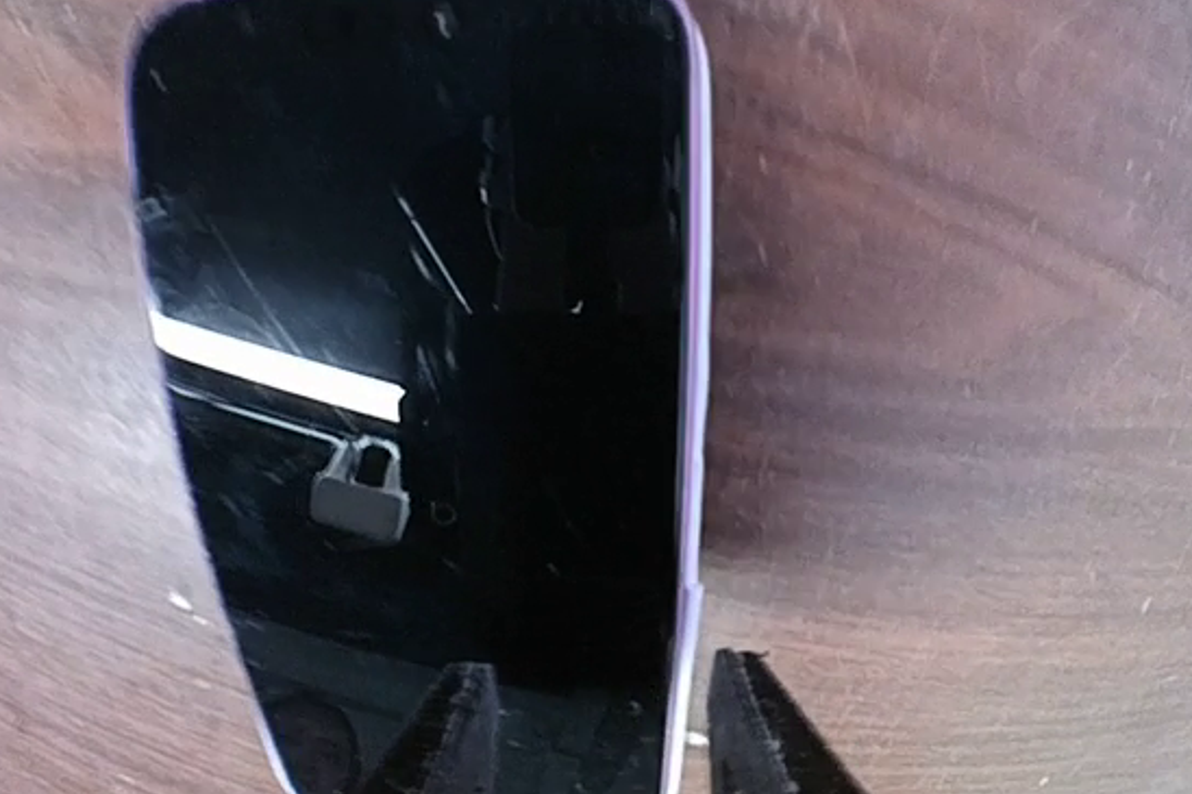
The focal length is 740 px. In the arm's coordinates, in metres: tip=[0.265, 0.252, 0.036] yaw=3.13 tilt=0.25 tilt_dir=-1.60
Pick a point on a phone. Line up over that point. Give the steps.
Phone: at (425, 162)
Going straight down, the gripper lands at: (598, 662)
Offset right in the image ≈ -0.019 m
Offset up in the image ≈ 0.071 m
Image right, in the arm's axes = (cos(yaw), sin(yaw)) = (cos(3.13), sin(3.13)) = (-1.000, 0.012)
Image up, in the arm's axes = (-sin(yaw), cos(yaw)) = (-0.012, -1.000)
Move = offset right · image right + offset up · image up = -0.019 · (-1.000, 0.012) + 0.071 · (-0.012, -1.000) = (0.018, -0.071) m
New position = tip + move = (0.265, 0.252) + (0.018, -0.071) = (0.283, 0.181) m
Distance to move = √(0.018² + (-0.071)²) = 0.073 m
Lined up before the move (within 0.02 m)? 0.073 ≥ 0.02, so no
